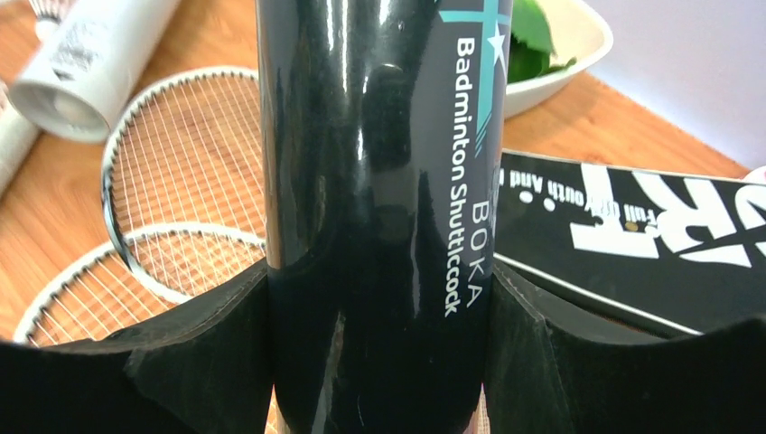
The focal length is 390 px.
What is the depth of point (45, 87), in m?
0.285
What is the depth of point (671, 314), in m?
0.319
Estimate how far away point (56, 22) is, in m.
0.362
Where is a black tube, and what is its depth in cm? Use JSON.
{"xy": [381, 68], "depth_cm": 7.7}
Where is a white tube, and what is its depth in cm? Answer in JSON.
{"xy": [72, 86], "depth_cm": 28.0}
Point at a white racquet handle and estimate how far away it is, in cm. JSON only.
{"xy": [20, 131], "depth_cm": 30.2}
